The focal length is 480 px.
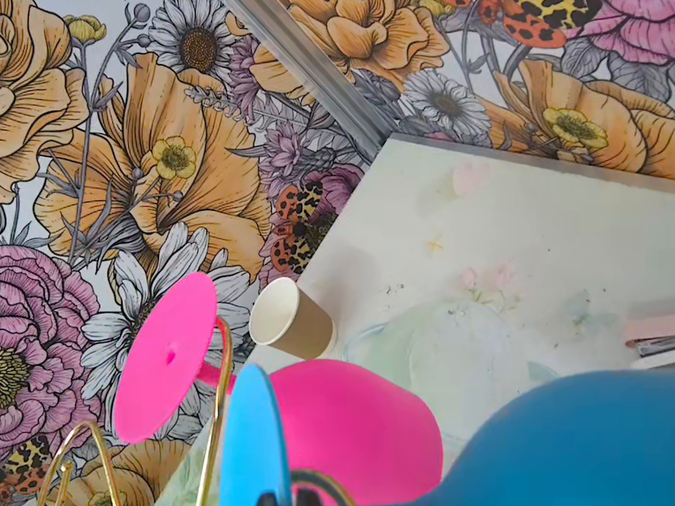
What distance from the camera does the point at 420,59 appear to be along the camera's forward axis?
0.571m

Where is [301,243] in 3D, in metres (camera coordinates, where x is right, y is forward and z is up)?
(-0.067, 0.819, 0.014)

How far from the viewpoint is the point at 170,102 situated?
2.084 ft

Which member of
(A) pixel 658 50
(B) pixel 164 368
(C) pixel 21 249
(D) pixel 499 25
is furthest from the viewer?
(C) pixel 21 249

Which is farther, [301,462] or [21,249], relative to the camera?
[21,249]

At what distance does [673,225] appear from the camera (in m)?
0.445

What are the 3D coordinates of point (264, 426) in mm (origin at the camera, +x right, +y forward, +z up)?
(-17, 106, -36)

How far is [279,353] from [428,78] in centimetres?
40.5

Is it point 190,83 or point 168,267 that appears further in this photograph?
point 168,267

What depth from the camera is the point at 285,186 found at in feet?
2.526

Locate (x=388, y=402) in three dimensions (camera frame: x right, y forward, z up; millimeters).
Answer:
(26, 269, -77)

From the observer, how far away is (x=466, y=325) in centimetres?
52.8

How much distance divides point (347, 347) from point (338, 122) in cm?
35.7

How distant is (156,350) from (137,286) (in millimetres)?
510

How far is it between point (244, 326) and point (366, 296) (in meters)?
0.262

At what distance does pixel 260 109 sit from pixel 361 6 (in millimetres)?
229

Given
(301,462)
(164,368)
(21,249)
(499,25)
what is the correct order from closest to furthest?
(164,368)
(301,462)
(499,25)
(21,249)

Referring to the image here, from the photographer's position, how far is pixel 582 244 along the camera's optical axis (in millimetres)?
489

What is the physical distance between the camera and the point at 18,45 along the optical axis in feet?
1.711

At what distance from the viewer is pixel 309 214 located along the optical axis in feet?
2.664

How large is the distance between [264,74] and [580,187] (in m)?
0.439

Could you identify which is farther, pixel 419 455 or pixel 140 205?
pixel 140 205

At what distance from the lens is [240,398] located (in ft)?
0.440
